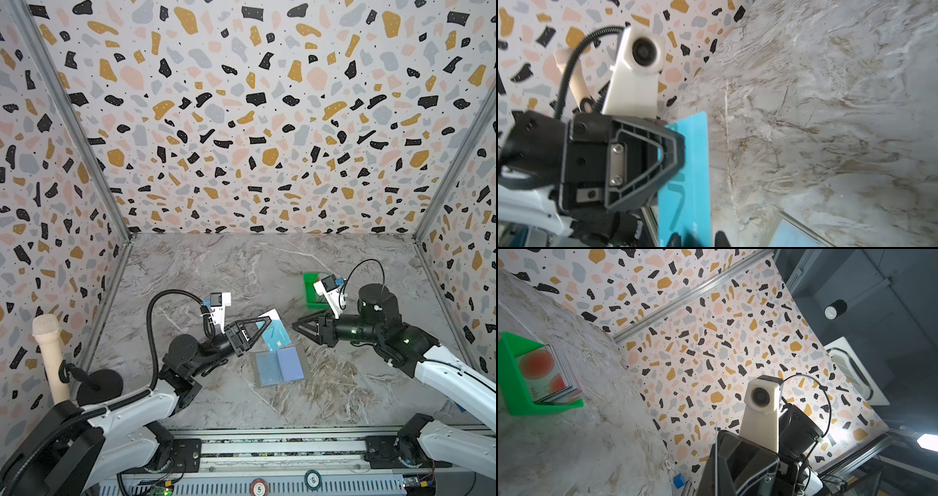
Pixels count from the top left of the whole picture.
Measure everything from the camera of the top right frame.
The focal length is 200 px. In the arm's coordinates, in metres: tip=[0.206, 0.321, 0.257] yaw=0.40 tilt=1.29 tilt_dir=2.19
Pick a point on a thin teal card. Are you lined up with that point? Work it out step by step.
Thin teal card: pixel (685, 174)
Where the gripper would land, going straight down: (695, 241)
Offset right in the picture ≈ 0.005 m (measured in the arm's xy plane; from this camera angle, the point appears left of the landing spot)
Offset up in the picture ≈ 0.025 m
Picture right, in the arm's axes = (cos(yaw), sin(yaw)) = (cos(0.40), sin(0.40)) = (0.921, 0.389)
Picture up, in the arm's axes = (-sin(yaw), cos(yaw)) = (-0.389, 0.921)
Move = offset right × picture right + offset up × picture up = 0.005 × (0.921, 0.389) + 0.025 × (-0.389, 0.921) = (-0.005, 0.025) m
Goal = tip + move = (0.206, 0.321) + (-0.005, 0.025) = (0.201, 0.346) m
Distance to move = √((-0.005)² + 0.025²) = 0.025 m
Lined up (within 0.02 m)? 0.025 ≥ 0.02, so no
